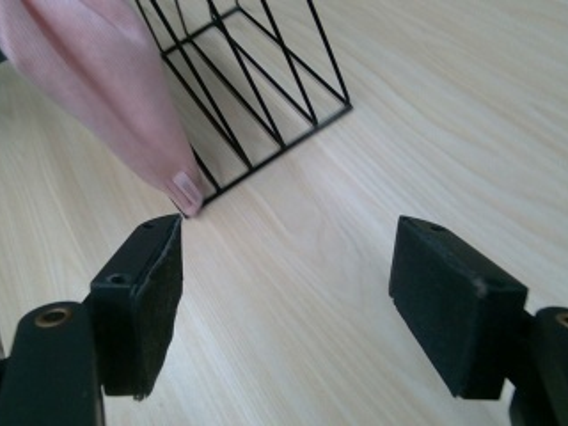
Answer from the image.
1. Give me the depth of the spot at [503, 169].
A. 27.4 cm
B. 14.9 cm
A
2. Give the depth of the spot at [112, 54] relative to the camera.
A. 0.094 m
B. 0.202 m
B
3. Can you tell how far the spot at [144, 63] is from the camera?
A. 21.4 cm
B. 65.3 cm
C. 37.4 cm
A
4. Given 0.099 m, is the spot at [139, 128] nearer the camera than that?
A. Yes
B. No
B
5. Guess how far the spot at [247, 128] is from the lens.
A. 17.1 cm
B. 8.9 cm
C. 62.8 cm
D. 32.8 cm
D
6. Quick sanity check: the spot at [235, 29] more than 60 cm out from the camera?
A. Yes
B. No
B
